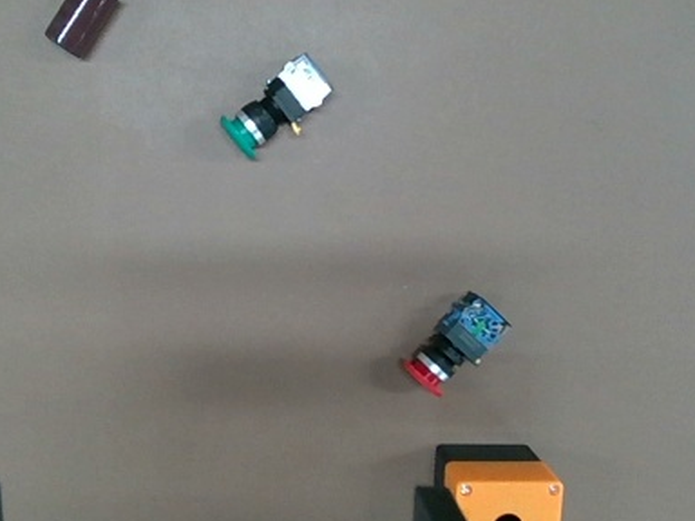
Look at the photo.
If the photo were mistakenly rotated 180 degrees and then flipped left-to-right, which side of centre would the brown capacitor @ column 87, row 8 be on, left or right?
left
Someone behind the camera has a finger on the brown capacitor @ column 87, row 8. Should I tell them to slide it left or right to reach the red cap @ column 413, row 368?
right
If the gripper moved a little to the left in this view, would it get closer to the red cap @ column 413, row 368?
no
